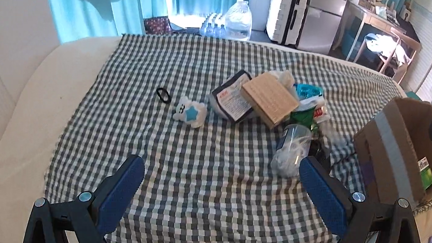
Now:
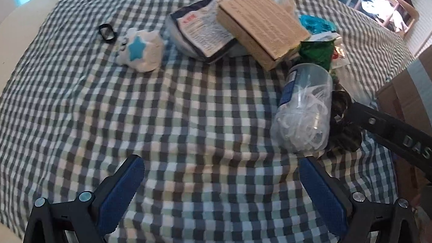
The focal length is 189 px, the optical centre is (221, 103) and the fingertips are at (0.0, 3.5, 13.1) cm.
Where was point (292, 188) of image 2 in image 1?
[283, 198]
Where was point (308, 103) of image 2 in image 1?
[294, 148]
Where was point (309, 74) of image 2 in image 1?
[295, 131]
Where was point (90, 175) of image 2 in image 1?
[161, 188]
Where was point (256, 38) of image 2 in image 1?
[264, 110]
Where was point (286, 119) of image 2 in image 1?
[280, 158]
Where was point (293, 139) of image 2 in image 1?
[284, 170]
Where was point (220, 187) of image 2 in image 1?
[241, 195]
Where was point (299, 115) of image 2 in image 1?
[288, 156]
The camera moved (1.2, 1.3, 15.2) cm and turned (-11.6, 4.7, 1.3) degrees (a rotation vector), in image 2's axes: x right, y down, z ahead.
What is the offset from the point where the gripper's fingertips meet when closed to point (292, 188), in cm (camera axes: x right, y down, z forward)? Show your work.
Match in image 1: (283, 198)
Lens distortion: too large to triangulate
Depth ≈ 17.8 cm
Right of the camera ≈ 7.6 cm
Down from the camera ≈ 9.1 cm
Offset = (right, down, depth) - fingertips = (7.6, 9.1, 17.8) - (0.0, 3.5, 13.1) = (7.6, 5.6, 4.7) cm
Is that point where the fingertips would close? no
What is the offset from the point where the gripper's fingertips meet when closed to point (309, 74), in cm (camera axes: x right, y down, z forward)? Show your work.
Match in image 1: (295, 131)
Lens distortion: small
Without the rotation = (295, 131) rotated by (11.6, -4.7, -1.3) degrees = (277, 91)
Parallax in x = 277 - 309 = -32 px
Pixels from centre = 277 - 221 = 56 px
Depth = (focal length × move right - pixels from centre × move ahead) / parallax = (189 × 1.2 - 56 × 15.2) / (-32) = (226.8 - 851.2) / (-32) = -624.4 / (-32) = 19.5 cm
Right of the camera ≈ 9.9 cm
Down from the camera ≈ -3.2 cm
Offset = (right, down, depth) - fingertips = (9.9, -3.2, 19.5) - (0.0, 3.5, 13.1) = (9.9, -6.7, 6.4) cm
Is that point where the fingertips would close? no
